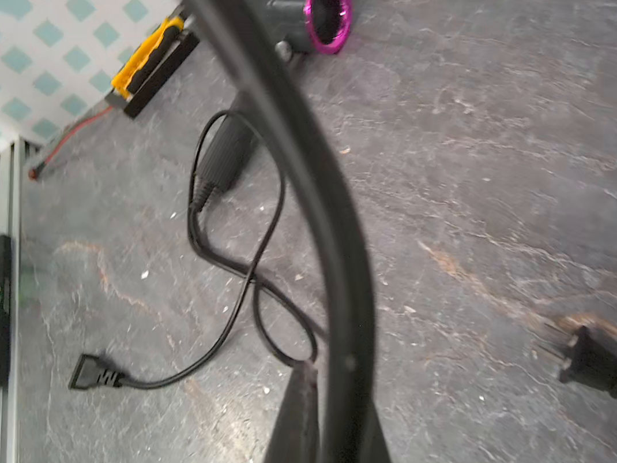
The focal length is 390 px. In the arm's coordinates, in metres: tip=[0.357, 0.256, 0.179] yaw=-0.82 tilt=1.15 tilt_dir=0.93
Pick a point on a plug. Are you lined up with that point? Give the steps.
Plug: pixel (94, 373)
Spot straight below the gripper: (431, 450)
Error right in the image ≈ -0.267 m
Error up in the image ≈ 0.054 m
Image right, in the arm's axes = (cos(yaw), sin(yaw)) = (cos(-0.82), sin(-0.82)) = (0.682, -0.731)
Image up, in the arm's axes = (-sin(yaw), cos(yaw)) = (0.731, 0.682)
Move = error right · image right + error up · image up = -0.267 · (0.682, -0.731) + 0.054 · (0.731, 0.682) = (-0.143, 0.232) m
New position = tip + move = (0.357, 0.256) + (-0.143, 0.232) = (0.214, 0.488) m
Length of the move = √((-0.143)² + 0.232²) = 0.273 m
Lined up (within 0.02 m)? 0.273 ≥ 0.02, so no
